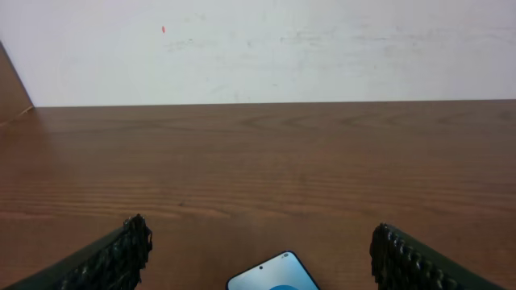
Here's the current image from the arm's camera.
Please state the horizontal and vertical adjustment that aligns the gripper's axis with the phone at [280, 274]. Reply in plain English. Answer: It needs 2.0 cm to the right and 14.7 cm down.
